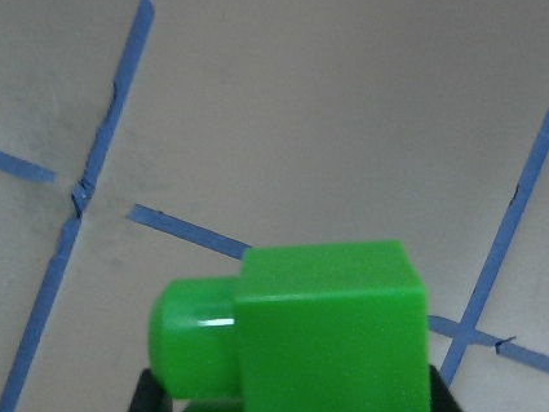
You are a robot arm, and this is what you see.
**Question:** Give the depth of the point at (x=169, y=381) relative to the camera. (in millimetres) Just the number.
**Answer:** 130

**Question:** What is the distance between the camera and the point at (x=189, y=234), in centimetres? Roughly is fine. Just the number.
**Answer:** 34

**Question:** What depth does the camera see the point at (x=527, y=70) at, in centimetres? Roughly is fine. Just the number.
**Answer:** 34

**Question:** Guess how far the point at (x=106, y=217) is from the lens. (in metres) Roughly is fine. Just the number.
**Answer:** 0.34

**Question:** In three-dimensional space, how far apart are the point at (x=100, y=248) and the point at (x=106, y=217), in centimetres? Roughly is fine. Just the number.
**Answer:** 2

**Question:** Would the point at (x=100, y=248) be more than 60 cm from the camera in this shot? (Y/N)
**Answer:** N.

